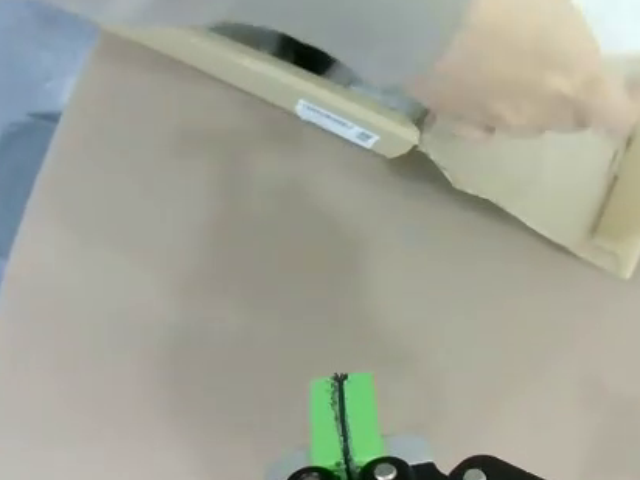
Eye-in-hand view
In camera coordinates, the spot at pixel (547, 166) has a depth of 40.7 cm.
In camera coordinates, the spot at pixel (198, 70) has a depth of 38.6 cm.
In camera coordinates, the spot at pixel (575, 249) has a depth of 41.1 cm.
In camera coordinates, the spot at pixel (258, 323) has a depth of 40.9 cm.
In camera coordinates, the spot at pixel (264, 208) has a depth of 40.0 cm.
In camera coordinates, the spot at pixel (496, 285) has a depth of 41.5 cm.
